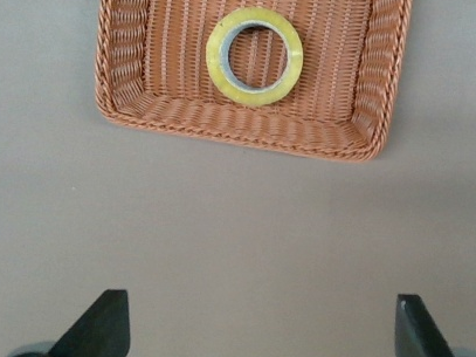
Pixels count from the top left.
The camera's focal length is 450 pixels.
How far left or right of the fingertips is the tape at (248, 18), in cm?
4.1 cm to the left
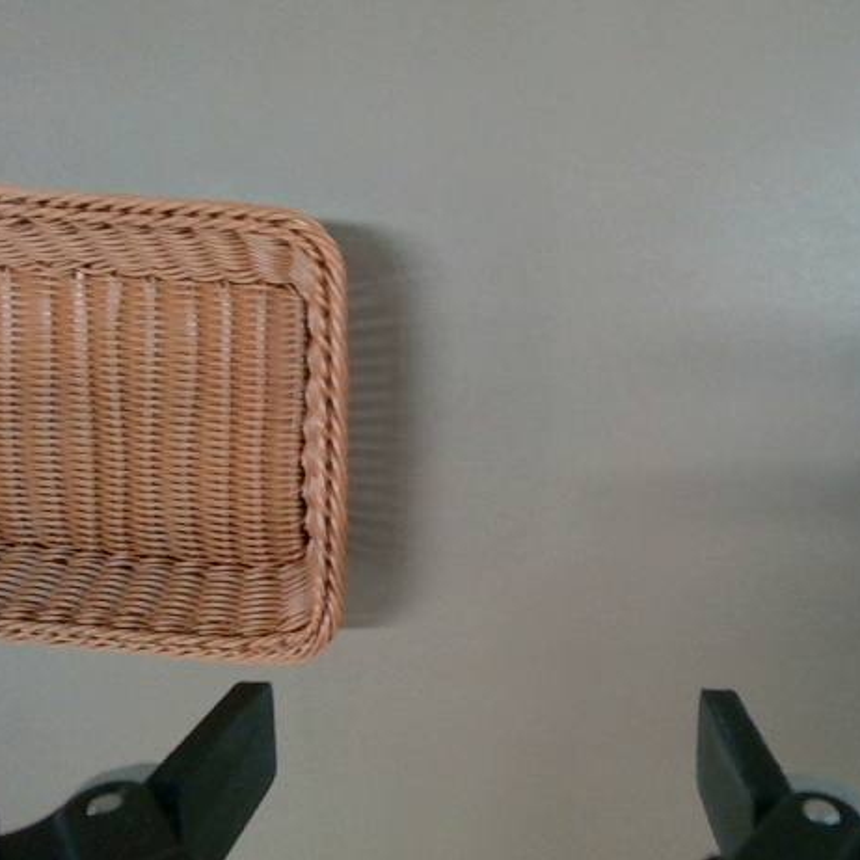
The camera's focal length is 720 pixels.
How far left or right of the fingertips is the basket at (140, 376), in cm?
22.5 cm to the left
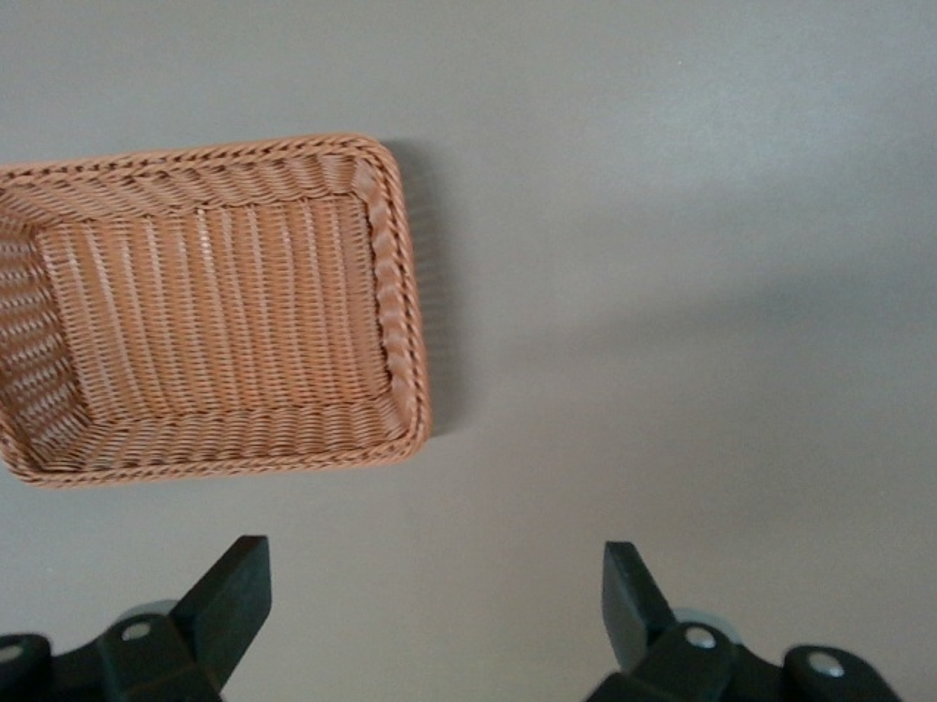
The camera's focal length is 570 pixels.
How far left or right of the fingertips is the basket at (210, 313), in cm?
21.1 cm to the left
